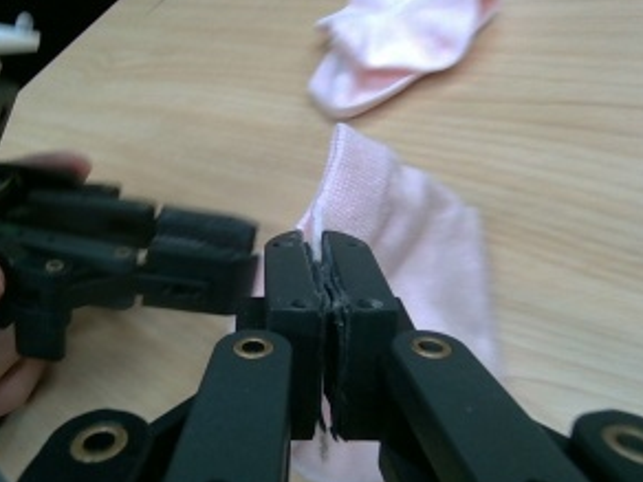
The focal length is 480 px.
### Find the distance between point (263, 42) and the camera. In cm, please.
32.3 centimetres.

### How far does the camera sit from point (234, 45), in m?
0.334 metres.

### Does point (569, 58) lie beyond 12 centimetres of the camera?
Yes.

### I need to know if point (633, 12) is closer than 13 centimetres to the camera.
No.

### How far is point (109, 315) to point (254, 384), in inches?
7.2 inches.

